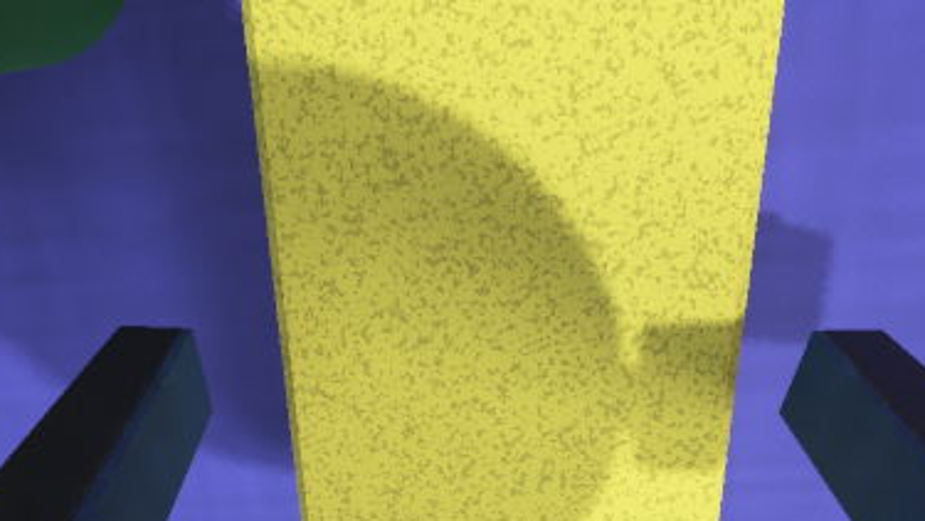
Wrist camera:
The sponge at (514,262) lies roughly 1.5 cm from the fingertips.
